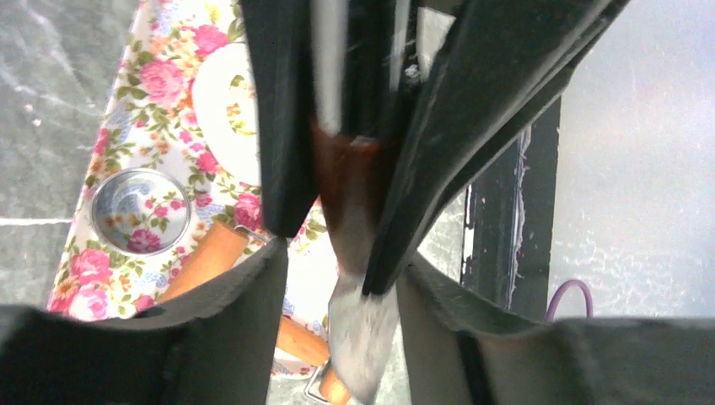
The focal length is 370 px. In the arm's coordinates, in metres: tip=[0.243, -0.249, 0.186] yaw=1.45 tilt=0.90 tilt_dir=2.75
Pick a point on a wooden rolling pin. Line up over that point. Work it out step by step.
Wooden rolling pin: pixel (217, 253)
Going straight down, the gripper lands at: (286, 217)
Offset right in the image ≈ -0.055 m
Offset up in the image ≈ -0.024 m
Image right, in the arm's axes = (cos(yaw), sin(yaw)) = (cos(1.45), sin(1.45)) = (0.121, 0.993)
Image up, in the arm's axes = (-sin(yaw), cos(yaw)) = (-0.993, 0.121)
Move = offset right × image right + offset up × image up = -0.055 × (0.121, 0.993) + (-0.024) × (-0.993, 0.121) = (0.017, -0.058) m
Target = tip + move = (0.243, -0.249) + (0.017, -0.058) = (0.260, -0.307) m
Length of the move = √(0.017² + (-0.058)²) = 0.060 m
Already lined up (within 0.02 m)? 0.060 ≥ 0.02, so no
